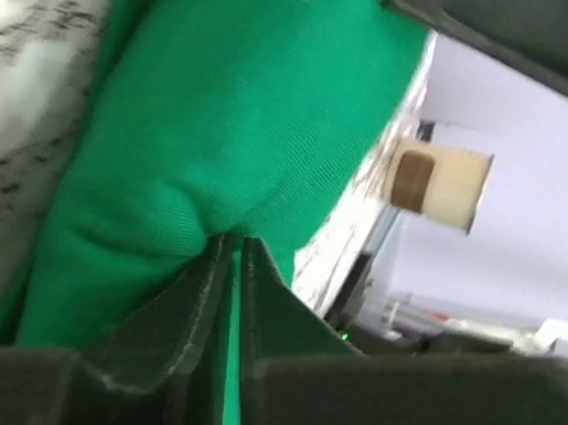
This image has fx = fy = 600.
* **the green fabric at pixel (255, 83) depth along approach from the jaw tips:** 12 millimeters.
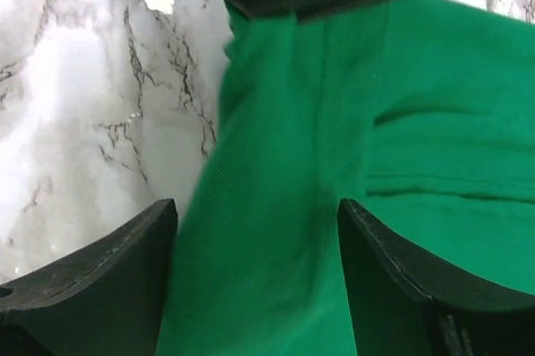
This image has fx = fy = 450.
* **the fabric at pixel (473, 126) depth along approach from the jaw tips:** 83 millimeters.
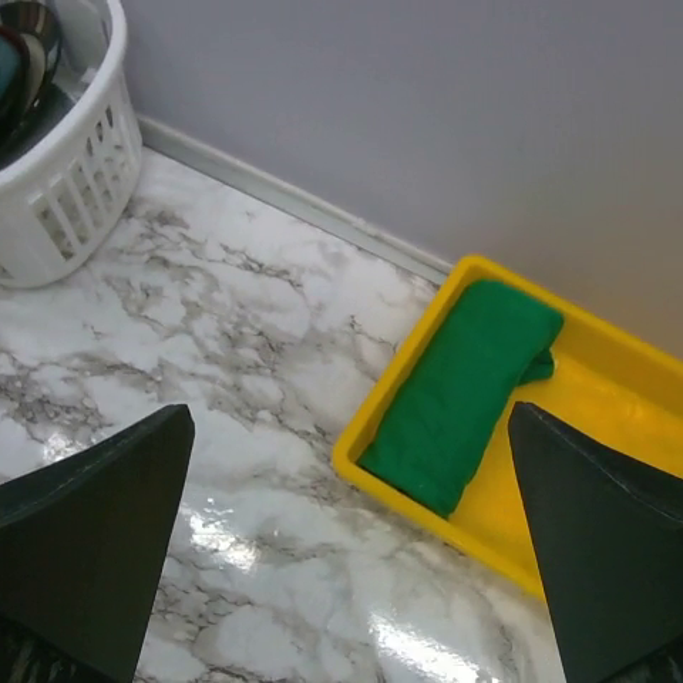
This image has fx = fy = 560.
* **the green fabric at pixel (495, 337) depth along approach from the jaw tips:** 240 millimeters.
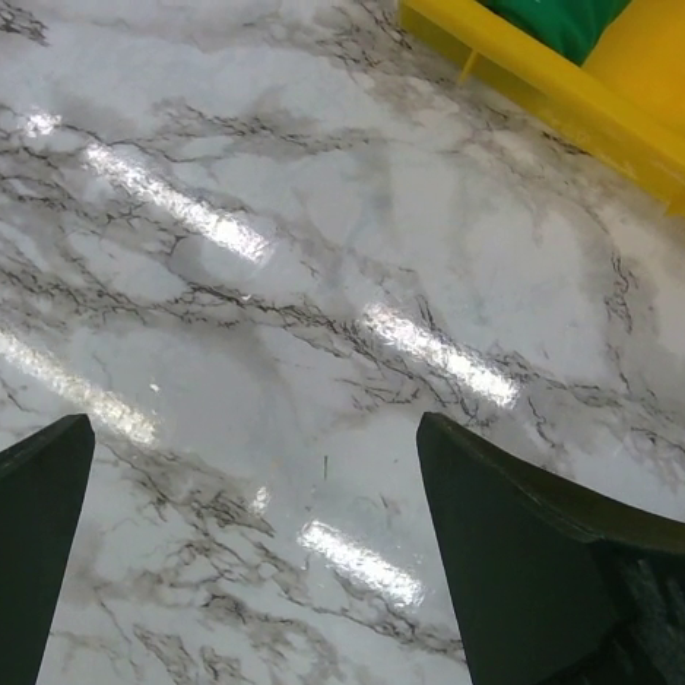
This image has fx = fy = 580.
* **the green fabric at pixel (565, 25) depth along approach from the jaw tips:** 185 millimeters.
